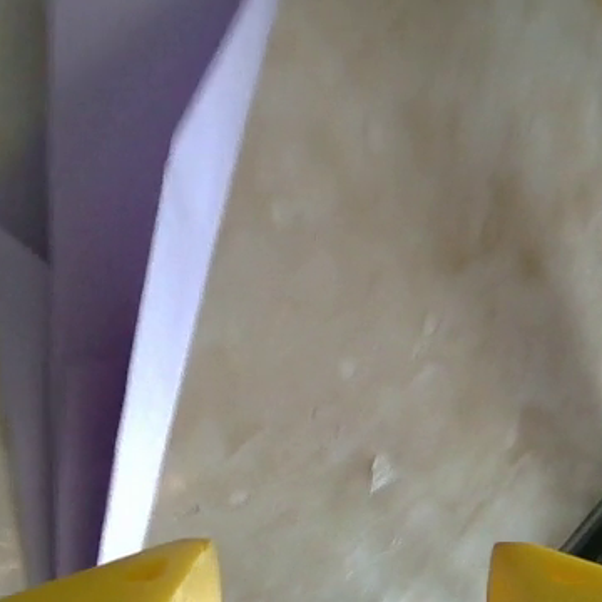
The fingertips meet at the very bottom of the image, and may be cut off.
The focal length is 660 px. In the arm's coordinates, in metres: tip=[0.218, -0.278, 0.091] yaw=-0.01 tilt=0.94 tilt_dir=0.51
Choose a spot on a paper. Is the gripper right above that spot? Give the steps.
Paper: pixel (97, 236)
Going straight down, the gripper lands at: (71, 476)
Gap right in the picture: about 0.006 m
Gap up in the picture: about 0.054 m
Picture right, in the arm's axes = (cos(yaw), sin(yaw)) = (cos(-0.01), sin(-0.01)) = (1.000, -0.010)
Picture up, in the arm's axes = (-sin(yaw), cos(yaw)) = (0.010, 1.000)
Move = gap right * picture right + gap up * picture up = 0.006 * (1.000, -0.010) + 0.054 * (0.010, 1.000) = (0.007, 0.054) m
New position = tip + move = (0.218, -0.278) + (0.007, 0.054) = (0.225, -0.224) m
Distance to move = sqrt(0.007^2 + 0.054^2) = 0.054 m
Lined up (within 0.02 m)? 0.054 >= 0.02, so no
